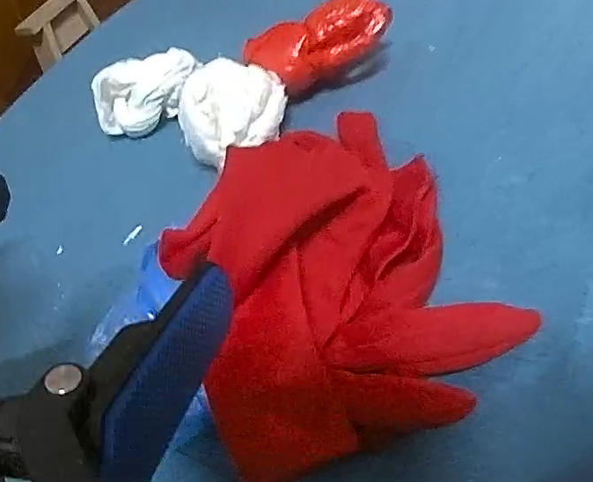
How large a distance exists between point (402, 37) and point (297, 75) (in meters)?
0.084

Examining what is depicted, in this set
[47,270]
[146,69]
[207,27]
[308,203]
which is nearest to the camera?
[308,203]

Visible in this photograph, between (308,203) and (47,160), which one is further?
(47,160)

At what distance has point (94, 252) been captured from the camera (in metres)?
0.286

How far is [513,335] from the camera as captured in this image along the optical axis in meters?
0.169

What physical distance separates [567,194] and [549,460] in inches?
4.50

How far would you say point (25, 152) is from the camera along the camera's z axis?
0.398m

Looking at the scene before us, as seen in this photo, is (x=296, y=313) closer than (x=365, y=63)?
Yes

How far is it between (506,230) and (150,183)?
0.201 m

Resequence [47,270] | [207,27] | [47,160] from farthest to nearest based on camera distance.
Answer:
[207,27] → [47,160] → [47,270]

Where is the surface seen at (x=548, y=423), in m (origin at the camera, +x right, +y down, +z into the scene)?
(0.075, 0.062, 0.154)

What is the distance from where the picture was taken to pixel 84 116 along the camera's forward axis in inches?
15.70

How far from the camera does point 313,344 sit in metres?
0.165

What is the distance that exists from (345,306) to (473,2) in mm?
250

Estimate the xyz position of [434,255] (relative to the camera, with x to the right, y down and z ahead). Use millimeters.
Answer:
(51, 6, 199)

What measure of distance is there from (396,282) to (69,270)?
18.7cm

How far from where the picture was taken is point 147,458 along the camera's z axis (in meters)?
0.085

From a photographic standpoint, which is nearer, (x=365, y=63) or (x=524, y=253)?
(x=524, y=253)

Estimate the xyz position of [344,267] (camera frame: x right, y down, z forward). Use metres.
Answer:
(0.017, 0.009, 0.196)

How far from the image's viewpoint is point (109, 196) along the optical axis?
0.314 meters

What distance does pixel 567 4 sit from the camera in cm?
29.1

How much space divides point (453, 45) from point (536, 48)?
0.170 ft

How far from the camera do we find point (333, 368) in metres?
0.170
